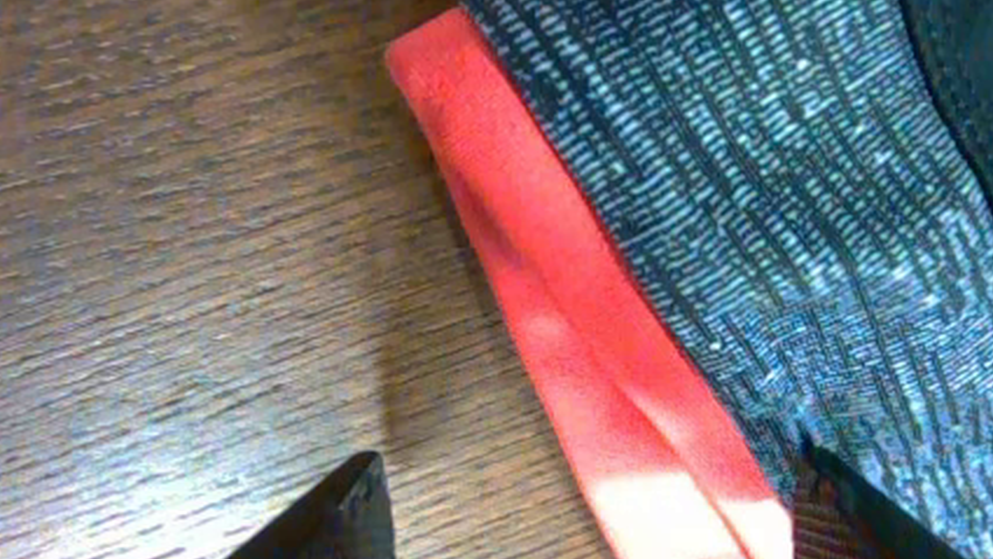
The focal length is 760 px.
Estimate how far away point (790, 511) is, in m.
0.10
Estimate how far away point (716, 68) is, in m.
0.07
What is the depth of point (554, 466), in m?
0.11
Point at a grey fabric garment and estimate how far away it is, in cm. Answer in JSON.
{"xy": [702, 45], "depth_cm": 7.5}
